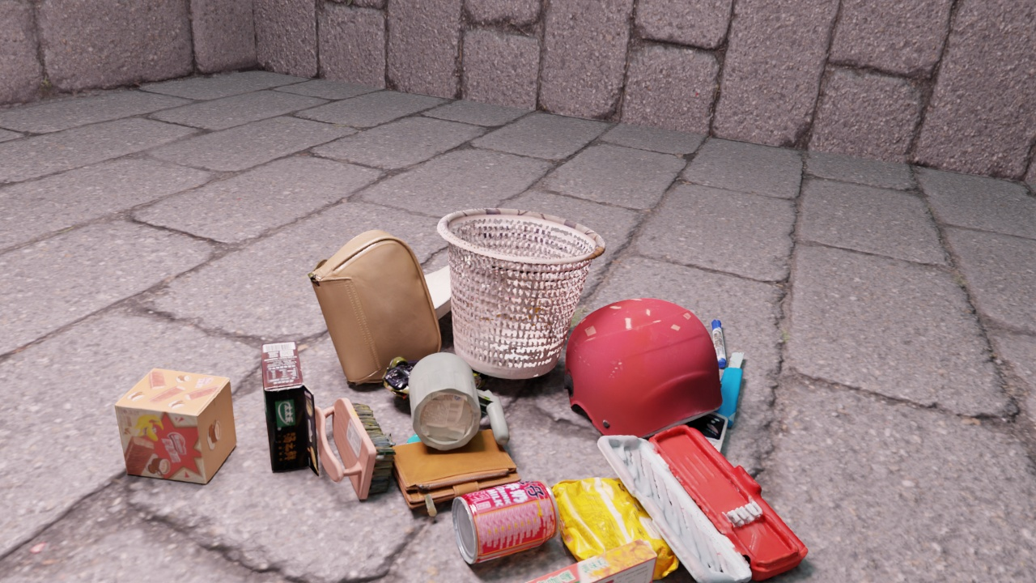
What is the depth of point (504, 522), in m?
0.715
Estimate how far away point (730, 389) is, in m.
1.063
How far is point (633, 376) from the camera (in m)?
0.929
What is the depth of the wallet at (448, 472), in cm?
84.1
